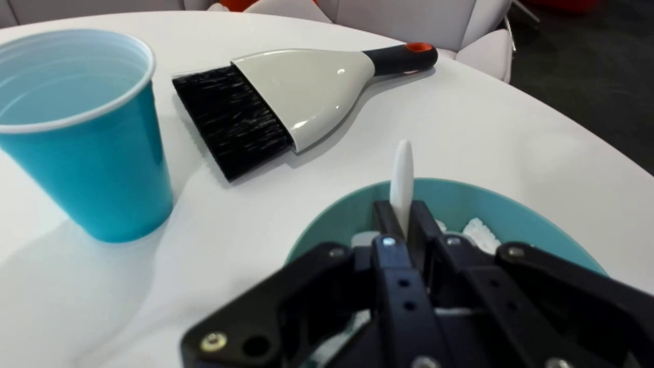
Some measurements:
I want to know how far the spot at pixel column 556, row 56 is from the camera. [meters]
about 2.053 m
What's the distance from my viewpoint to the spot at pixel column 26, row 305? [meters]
about 0.231 m
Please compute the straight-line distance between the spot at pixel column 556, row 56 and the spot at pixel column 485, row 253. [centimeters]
about 237.5 cm
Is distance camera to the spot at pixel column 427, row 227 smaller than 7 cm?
nope
